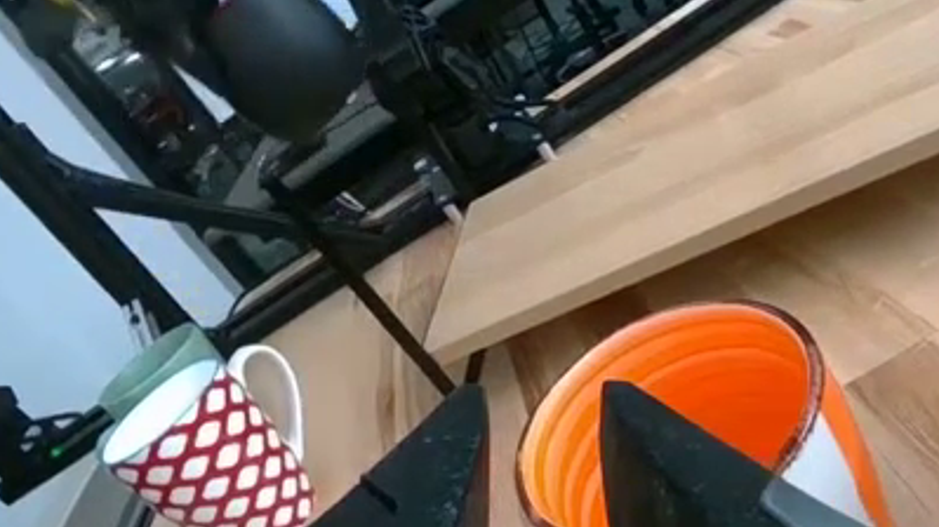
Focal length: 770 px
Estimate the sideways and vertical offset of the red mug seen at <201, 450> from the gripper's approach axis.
0.160 m to the left, 0.174 m down

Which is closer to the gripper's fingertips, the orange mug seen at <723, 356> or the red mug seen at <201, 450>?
orange mug

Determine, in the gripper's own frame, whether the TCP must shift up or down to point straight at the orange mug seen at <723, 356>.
down

